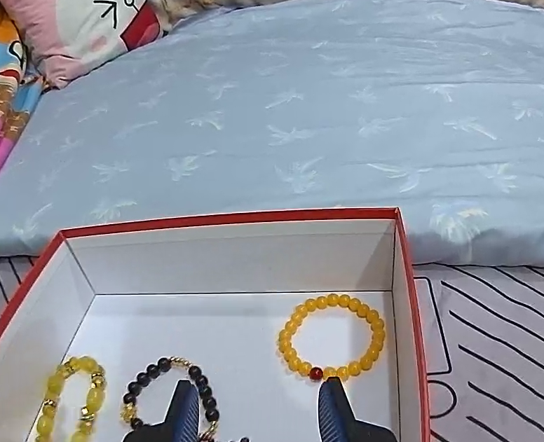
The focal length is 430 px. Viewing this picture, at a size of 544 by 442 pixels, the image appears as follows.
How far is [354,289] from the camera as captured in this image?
27.7cm

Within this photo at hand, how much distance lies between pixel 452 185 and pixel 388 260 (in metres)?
0.092

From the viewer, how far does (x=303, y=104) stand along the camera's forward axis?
1.508ft

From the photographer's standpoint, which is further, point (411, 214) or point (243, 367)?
point (411, 214)

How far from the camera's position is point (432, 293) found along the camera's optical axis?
0.267 m

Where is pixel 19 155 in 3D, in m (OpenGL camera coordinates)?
(-0.324, 0.096, -0.496)

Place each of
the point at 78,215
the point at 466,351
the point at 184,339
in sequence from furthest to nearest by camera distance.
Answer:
the point at 78,215 > the point at 184,339 > the point at 466,351

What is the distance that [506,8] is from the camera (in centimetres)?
75.0

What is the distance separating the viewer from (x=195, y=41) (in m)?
0.799

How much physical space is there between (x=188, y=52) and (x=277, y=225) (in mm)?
586

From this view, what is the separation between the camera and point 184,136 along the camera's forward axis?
1.422 ft

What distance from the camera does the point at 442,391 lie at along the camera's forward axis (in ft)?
0.689

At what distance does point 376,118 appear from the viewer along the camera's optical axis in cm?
41.1

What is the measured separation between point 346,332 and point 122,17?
84.8cm

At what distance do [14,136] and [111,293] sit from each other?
14.98 inches

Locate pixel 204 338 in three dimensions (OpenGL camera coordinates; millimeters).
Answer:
(-43, -74, -267)

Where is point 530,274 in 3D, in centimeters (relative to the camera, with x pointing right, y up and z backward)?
(18.1, -3.1, -26.5)

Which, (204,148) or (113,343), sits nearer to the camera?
(113,343)

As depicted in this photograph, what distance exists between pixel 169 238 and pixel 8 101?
0.475 metres

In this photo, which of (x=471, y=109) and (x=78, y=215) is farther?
(x=471, y=109)

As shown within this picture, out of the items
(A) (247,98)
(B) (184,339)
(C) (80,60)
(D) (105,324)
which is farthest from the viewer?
(C) (80,60)

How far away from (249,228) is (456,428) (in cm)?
16.4

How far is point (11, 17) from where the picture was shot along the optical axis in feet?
2.285
